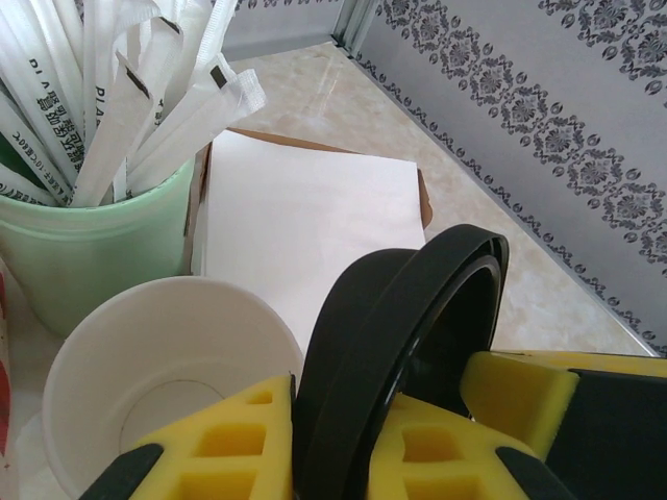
* **lens-to-surface at (x=593, y=191) distance:** 51.9 cm
* **sensor-to-surface at (x=50, y=424) distance:** 12.6 cm
* **depth difference (the surface at (x=306, y=65) farther than the surface at (x=525, y=302)):** 10.8 cm
* **Euclidean the surface at (x=312, y=344)–the surface at (x=660, y=394):** 7.5 cm
* **real distance the surface at (x=50, y=424) to the surface at (x=459, y=284):** 13.0 cm
